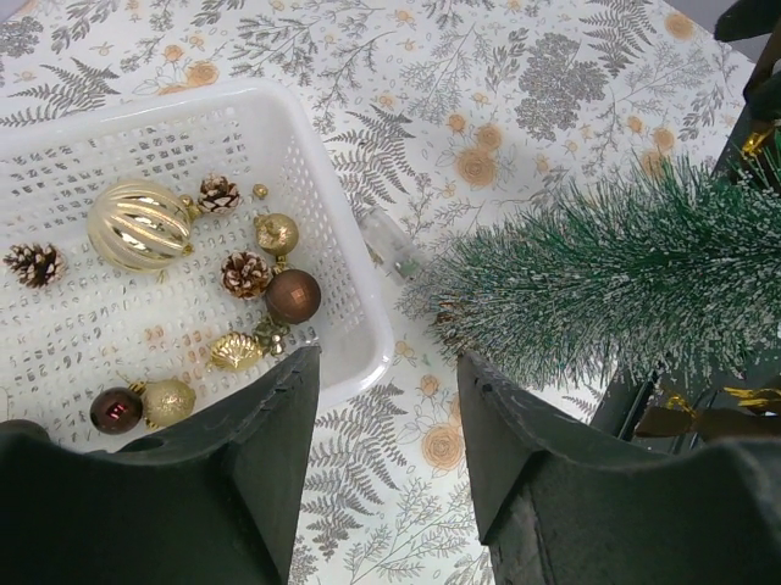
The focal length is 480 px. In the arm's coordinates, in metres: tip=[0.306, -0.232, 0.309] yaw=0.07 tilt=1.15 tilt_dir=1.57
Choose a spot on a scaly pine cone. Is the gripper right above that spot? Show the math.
Scaly pine cone: pixel (248, 274)
Where the gripper would land: (346, 399)
Offset right in the picture ≈ -0.084 m
Offset up in the picture ≈ 0.107 m
Picture right, in the arm's axes = (cos(yaw), sin(yaw)) = (cos(0.07), sin(0.07)) = (0.998, 0.070)
Picture up, in the arm's axes = (-sin(yaw), cos(yaw)) = (-0.070, 0.998)
Move = offset right × picture right + offset up × picture up = -0.084 × (0.998, 0.070) + 0.107 × (-0.070, 0.998) = (-0.091, 0.101) m
New position = tip + move = (0.306, -0.232) + (-0.091, 0.101) = (0.215, -0.131) m
Length of the move = √((-0.091)² + 0.101²) = 0.136 m
Lined up (within 0.02 m)? 0.136 ≥ 0.02, so no
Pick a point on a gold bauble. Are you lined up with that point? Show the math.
Gold bauble: pixel (139, 222)
Where the gripper would land: (346, 399)
Offset right in the picture ≈ -0.163 m
Offset up in the picture ≈ 0.132 m
Picture right, in the arm's axes = (cos(yaw), sin(yaw)) = (cos(0.07), sin(0.07)) = (0.998, 0.070)
Picture up, in the arm's axes = (-sin(yaw), cos(yaw)) = (-0.070, 0.998)
Move = offset right × picture right + offset up × picture up = -0.163 × (0.998, 0.070) + 0.132 × (-0.070, 0.998) = (-0.172, 0.120) m
New position = tip + move = (0.306, -0.232) + (-0.172, 0.120) = (0.134, -0.112) m
Length of the move = √((-0.172)² + 0.120²) = 0.210 m
Lined up (within 0.02 m)? 0.210 ≥ 0.02, so no
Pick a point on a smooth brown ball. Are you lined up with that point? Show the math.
Smooth brown ball: pixel (294, 295)
Where the gripper would land: (346, 399)
Offset right in the picture ≈ -0.043 m
Offset up in the picture ≈ 0.088 m
Picture right, in the arm's axes = (cos(yaw), sin(yaw)) = (cos(0.07), sin(0.07)) = (0.998, 0.070)
Picture up, in the arm's axes = (-sin(yaw), cos(yaw)) = (-0.070, 0.998)
Move = offset right × picture right + offset up × picture up = -0.043 × (0.998, 0.070) + 0.088 × (-0.070, 0.998) = (-0.049, 0.085) m
New position = tip + move = (0.306, -0.232) + (-0.049, 0.085) = (0.257, -0.147) m
Length of the move = √((-0.049)² + 0.085²) = 0.098 m
Lined up (within 0.02 m)? 0.098 ≥ 0.02, so no
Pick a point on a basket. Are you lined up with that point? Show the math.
Basket: pixel (104, 326)
Where the gripper would land: (346, 399)
Offset right in the picture ≈ -0.207 m
Offset up in the picture ≈ 0.065 m
Picture right, in the arm's axes = (cos(yaw), sin(yaw)) = (cos(0.07), sin(0.07)) = (0.998, 0.070)
Picture up, in the arm's axes = (-sin(yaw), cos(yaw)) = (-0.070, 0.998)
Move = offset right × picture right + offset up × picture up = -0.207 × (0.998, 0.070) + 0.065 × (-0.070, 0.998) = (-0.211, 0.050) m
New position = tip + move = (0.306, -0.232) + (-0.211, 0.050) = (0.095, -0.182) m
Length of the move = √((-0.211)² + 0.050²) = 0.217 m
Lined up (within 0.02 m)? 0.217 ≥ 0.02, so no
